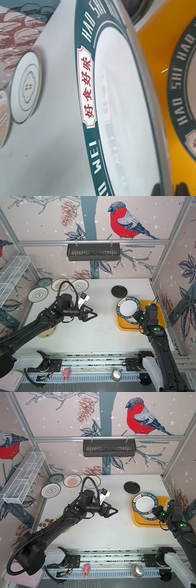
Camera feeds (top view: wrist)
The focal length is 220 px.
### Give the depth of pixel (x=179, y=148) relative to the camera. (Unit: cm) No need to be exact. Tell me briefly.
Seen from the camera, pixel (x=179, y=148) lies at a depth of 26 cm.

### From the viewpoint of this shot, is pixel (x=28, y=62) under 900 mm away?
yes

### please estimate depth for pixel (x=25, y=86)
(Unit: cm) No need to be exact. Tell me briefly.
Measured from the camera, pixel (x=25, y=86) is 69 cm away.

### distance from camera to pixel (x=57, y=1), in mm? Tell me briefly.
The camera sees pixel (x=57, y=1) at a depth of 612 mm.

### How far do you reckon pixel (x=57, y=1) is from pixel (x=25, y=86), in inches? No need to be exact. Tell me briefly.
The 3D distance between pixel (x=57, y=1) and pixel (x=25, y=86) comes to 9 in.

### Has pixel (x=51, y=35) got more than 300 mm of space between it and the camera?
yes

